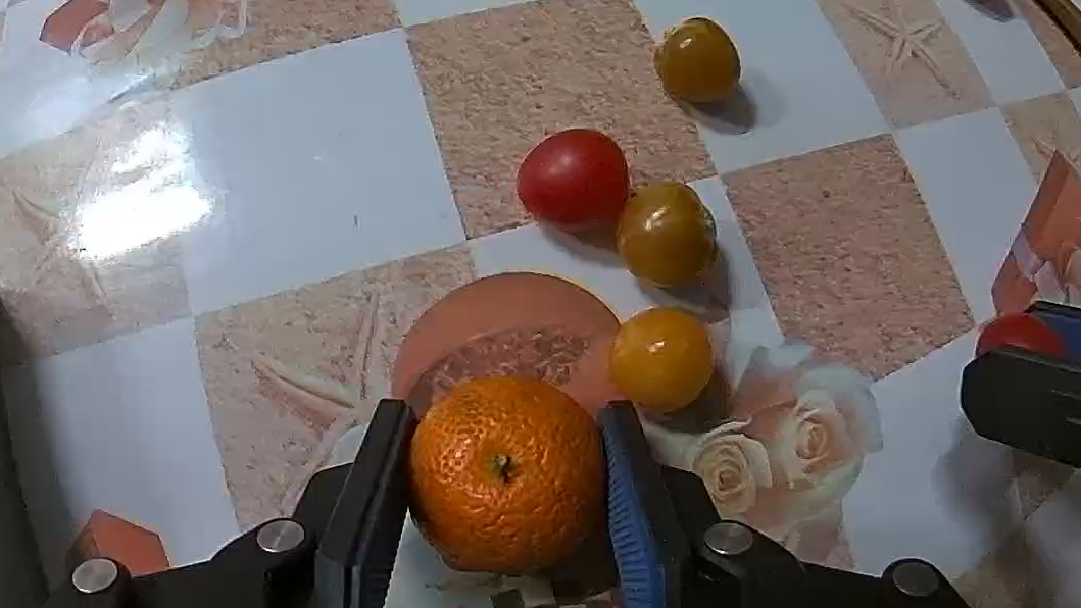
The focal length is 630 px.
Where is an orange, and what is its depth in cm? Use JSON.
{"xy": [508, 454], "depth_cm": 10.0}
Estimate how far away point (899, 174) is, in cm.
15.9
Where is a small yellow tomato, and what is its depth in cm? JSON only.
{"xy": [661, 362], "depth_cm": 12.1}
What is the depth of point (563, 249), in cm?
14.3
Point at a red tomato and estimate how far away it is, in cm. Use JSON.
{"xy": [571, 179], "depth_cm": 13.1}
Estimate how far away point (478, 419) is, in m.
0.104
